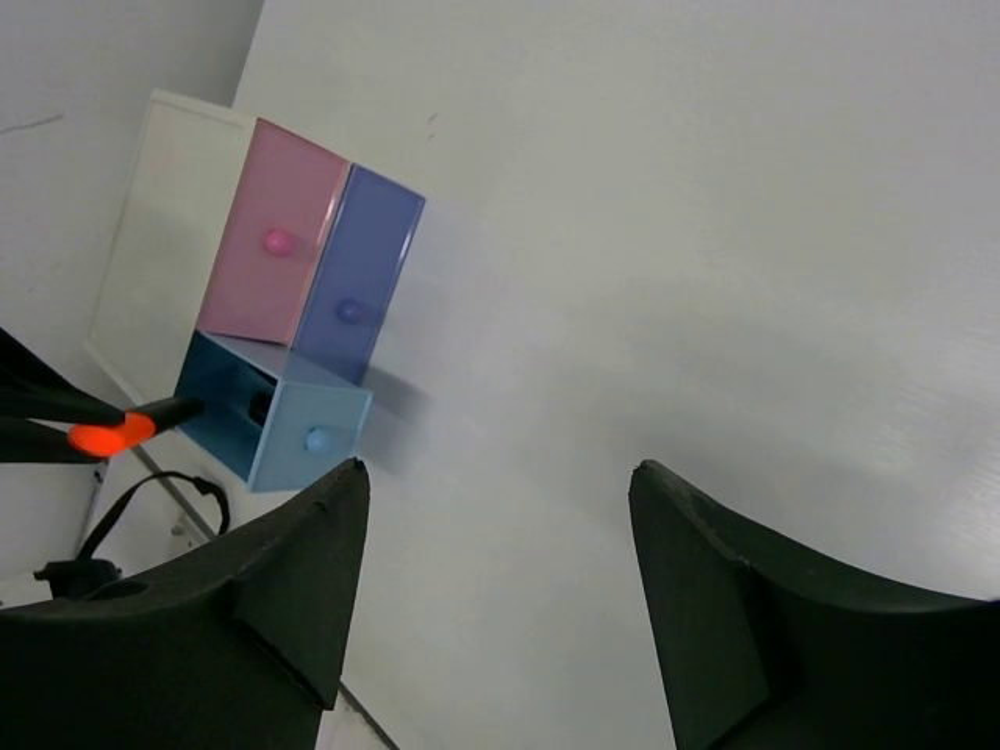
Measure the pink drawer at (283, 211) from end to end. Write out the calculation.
True span ≈ 14.7 cm
Opposite edges: (246, 336), (304, 141)
Span in the image = √((304 - 246)² + (336 - 141)²) = 203 px
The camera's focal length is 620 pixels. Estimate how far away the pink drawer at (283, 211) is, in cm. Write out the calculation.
Depth = focal length · true span / span in the image = 620 · 14.7 / 203 = 44.9 cm
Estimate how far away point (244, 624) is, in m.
0.077
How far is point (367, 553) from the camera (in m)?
0.527
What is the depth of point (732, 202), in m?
0.374
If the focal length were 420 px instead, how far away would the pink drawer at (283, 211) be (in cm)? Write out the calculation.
Depth = focal length · true span / span in the image = 420 · 14.7 / 203 = 30.4 cm
